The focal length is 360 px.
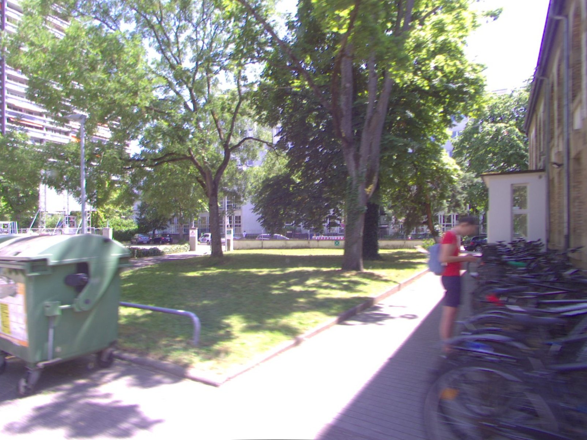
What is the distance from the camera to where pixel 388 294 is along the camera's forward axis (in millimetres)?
8712

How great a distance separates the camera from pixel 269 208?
66.2 ft

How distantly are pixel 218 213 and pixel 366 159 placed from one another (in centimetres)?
768

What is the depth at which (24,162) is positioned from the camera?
39.4 ft

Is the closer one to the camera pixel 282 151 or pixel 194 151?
pixel 194 151

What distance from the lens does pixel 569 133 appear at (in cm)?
1026

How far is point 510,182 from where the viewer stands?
15.3 m

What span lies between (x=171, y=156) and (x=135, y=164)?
2.63 meters

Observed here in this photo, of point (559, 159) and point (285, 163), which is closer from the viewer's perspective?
point (559, 159)

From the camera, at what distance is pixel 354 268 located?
11.1 m

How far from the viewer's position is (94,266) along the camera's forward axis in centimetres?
357

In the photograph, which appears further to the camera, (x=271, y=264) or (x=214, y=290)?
(x=271, y=264)

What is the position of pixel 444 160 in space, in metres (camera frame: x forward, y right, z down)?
(19.06, 7.75, -2.92)

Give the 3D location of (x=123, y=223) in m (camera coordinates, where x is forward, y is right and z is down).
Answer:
(57.85, -27.96, 0.63)

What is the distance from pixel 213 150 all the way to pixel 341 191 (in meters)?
5.85

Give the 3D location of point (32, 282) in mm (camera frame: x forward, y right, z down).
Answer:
(3213, -2416, 559)

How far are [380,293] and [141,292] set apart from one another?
17.7 ft

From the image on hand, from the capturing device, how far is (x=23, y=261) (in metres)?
3.16

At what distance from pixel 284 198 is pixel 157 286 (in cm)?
1154

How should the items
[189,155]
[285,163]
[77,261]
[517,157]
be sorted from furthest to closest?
1. [517,157]
2. [285,163]
3. [189,155]
4. [77,261]

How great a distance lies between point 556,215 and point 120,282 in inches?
555

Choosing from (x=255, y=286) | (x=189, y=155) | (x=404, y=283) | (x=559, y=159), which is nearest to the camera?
(x=255, y=286)

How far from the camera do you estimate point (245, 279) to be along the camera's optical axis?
33.0 feet
